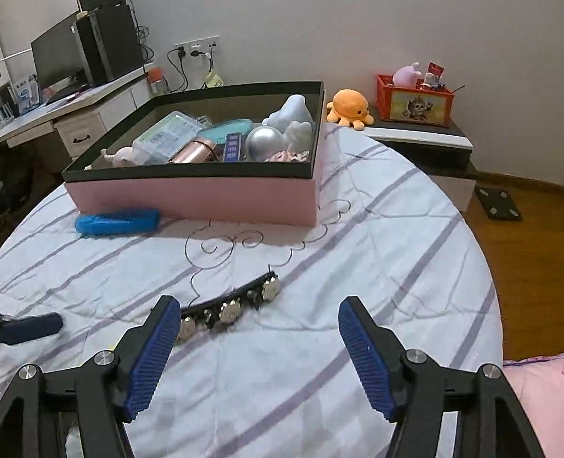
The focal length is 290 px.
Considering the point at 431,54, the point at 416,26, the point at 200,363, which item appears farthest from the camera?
the point at 431,54

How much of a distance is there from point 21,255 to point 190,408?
288 mm

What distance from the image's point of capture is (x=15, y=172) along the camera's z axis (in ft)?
4.01

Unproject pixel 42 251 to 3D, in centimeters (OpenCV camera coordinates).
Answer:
(-26.7, 2.5, 23.7)

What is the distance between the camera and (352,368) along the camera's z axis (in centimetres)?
14.4

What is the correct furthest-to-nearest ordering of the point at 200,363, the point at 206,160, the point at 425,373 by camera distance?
the point at 206,160 → the point at 200,363 → the point at 425,373

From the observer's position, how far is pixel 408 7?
0.89 meters

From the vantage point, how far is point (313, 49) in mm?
1114

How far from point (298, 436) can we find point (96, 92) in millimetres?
1238

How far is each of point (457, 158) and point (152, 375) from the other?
48.96 inches

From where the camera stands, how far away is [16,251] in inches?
9.43

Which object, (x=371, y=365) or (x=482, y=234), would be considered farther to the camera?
(x=482, y=234)

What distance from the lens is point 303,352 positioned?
15.5 cm

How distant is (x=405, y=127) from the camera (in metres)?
1.05

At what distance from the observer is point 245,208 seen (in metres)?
0.23

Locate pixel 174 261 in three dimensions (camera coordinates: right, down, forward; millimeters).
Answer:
(-85, 26, 217)

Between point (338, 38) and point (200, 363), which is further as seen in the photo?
point (338, 38)

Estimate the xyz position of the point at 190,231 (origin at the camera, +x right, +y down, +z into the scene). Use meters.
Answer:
(-0.080, 0.002, 0.242)

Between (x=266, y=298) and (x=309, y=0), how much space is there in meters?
1.30

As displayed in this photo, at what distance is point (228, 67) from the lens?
4.003 ft

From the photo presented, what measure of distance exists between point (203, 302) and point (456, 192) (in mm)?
1209

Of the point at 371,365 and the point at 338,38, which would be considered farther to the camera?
the point at 338,38

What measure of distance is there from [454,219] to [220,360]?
22.1 centimetres
